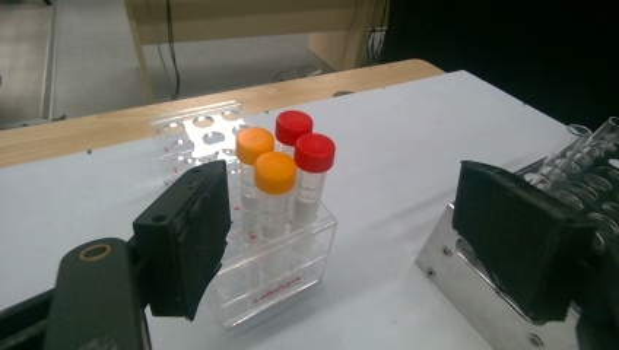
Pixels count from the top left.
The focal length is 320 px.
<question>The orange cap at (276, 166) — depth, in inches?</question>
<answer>It's about 6.1in away.</answer>
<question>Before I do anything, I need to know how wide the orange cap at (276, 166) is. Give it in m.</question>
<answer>My estimate is 0.020m.</answer>
